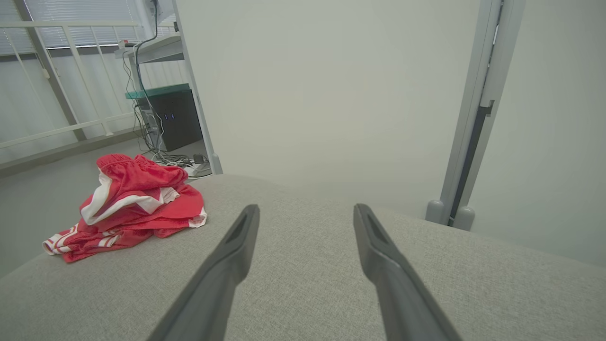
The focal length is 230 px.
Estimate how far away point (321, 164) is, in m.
0.811
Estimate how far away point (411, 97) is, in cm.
56.7
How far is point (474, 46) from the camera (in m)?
0.460
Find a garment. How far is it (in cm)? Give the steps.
Pixel: (142, 205)
Endpoints: (104, 156), (129, 247)
Apparent size = sqrt((129 - 104)**2 + (247 - 156)**2) = 94 px
Actual size ~ 13.9 cm
Distance = focal length * actual size / apparent size = 230 * 13.9 / 94 = 34.0 cm
